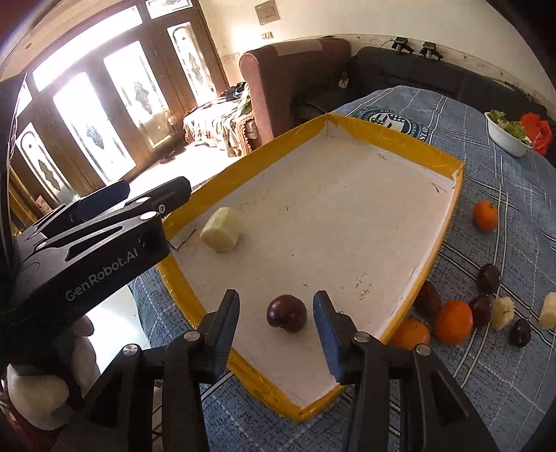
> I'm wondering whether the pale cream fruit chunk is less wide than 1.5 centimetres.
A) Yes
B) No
B) No
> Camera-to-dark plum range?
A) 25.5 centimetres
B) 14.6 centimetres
B) 14.6 centimetres
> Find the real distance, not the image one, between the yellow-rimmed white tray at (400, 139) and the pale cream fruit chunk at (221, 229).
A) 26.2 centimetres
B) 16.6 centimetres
A) 26.2 centimetres
